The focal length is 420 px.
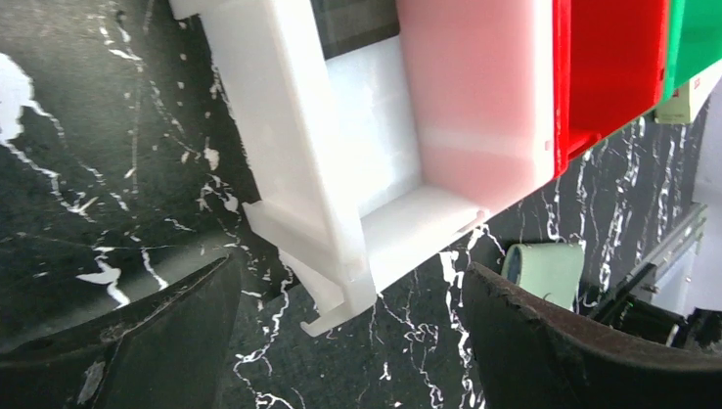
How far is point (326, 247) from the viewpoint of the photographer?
0.449 feet

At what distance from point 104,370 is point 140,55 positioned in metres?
0.122

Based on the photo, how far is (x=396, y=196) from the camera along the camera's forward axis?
0.247 metres

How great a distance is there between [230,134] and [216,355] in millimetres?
94

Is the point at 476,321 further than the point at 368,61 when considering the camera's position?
No

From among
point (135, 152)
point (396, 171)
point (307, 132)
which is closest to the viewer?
point (307, 132)

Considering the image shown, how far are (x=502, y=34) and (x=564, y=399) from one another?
152mm

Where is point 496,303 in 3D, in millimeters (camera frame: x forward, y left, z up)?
(113, -36, -27)

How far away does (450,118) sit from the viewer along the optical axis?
22.1 cm

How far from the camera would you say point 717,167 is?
0.635 m

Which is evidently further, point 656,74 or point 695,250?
point 695,250

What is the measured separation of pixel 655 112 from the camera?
461 mm

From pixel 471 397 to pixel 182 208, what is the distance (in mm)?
299

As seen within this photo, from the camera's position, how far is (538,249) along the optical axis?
1.130ft

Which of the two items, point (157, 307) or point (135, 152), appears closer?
point (157, 307)

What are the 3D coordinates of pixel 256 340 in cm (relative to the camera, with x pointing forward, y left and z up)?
(21.1, 5.3, -6.9)

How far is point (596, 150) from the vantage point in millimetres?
398

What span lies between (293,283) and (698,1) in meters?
0.351

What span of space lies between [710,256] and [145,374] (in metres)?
0.874

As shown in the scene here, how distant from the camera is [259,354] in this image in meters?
0.213

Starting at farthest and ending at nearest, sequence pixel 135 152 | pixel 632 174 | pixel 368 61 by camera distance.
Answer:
pixel 632 174 > pixel 368 61 > pixel 135 152

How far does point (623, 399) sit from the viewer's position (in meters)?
0.060

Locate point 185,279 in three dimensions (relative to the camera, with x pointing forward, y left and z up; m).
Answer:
(0.120, 0.050, -0.022)
